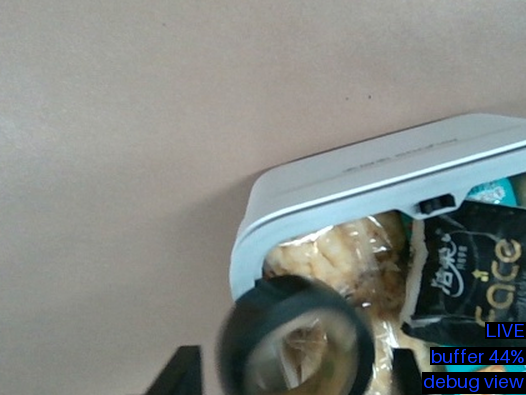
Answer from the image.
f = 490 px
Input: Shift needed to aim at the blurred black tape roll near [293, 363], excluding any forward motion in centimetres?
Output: Translate 0.0 cm to the left and 1.2 cm up.
